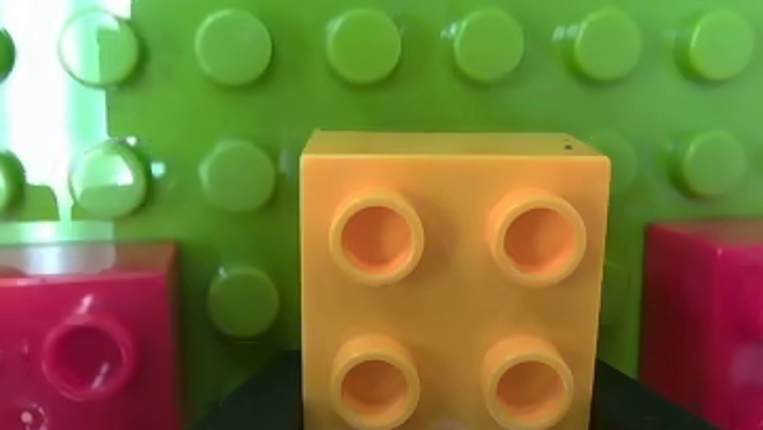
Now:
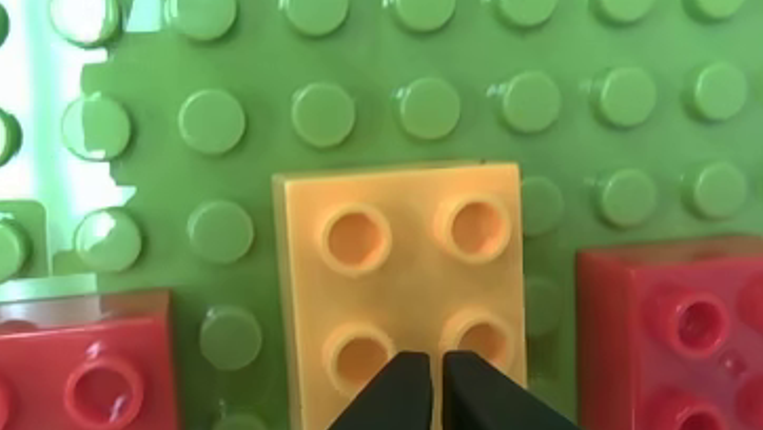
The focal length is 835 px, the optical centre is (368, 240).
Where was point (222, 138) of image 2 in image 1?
[244, 67]
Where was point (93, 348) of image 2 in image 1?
[80, 304]
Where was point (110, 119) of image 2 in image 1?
[116, 38]
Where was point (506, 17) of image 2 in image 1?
out of view
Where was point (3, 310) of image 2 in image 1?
out of view
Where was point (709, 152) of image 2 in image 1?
out of view
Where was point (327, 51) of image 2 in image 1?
out of view
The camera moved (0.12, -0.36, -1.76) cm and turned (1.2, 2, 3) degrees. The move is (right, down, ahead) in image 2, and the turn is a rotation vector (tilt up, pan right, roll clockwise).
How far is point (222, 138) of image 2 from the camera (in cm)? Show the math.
In image 1: (244, 67)
Lens distortion: small
Without the rotation = (244, 67) rotated by (-1.2, -2, -3) degrees = (206, 92)
Disparity in y = 92 - 138 = -46 px
Pixels from centre = 92 - 240 = -148 px
Depth = (focal length * move down - pixels from centre * move ahead) / disparity = (835 * (-0.36) - (-148) * (-1.76)) / (-46) = (-300.6 - 260.48) / (-46) = -561.08 / (-46) = 12.2 cm
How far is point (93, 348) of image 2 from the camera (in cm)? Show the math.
In image 1: (80, 304)
Lens distortion: small
Without the rotation = (80, 304) rotated by (-1.2, -2, -3) degrees = (51, 339)
Disparity in x = 51 - 93 = -42 px
Pixels from centre = 51 - 368 = -317 px
Depth = (focal length * move right - pixels from centre * move ahead) / disparity = (835 * 0.12 - (-317) * (-1.76)) / (-42) = (100.2 - 557.92) / (-42) = -457.72 / (-42) = 10.9 cm
